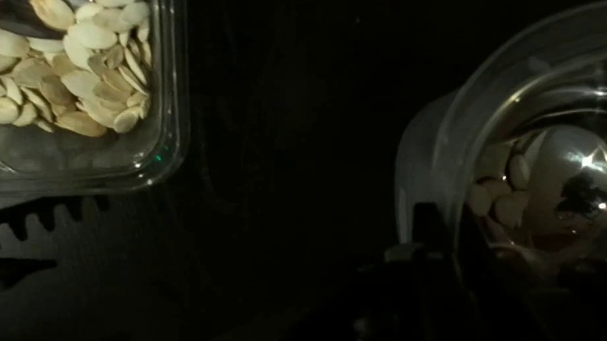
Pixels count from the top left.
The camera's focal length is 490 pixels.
> Could you estimate how far point (12, 243) is from the camera?
30.7 centimeters
> What's the range from the camera to point (244, 67)?
29.4 centimeters
> Which is the far one, point (146, 127) or point (88, 329)?
point (88, 329)
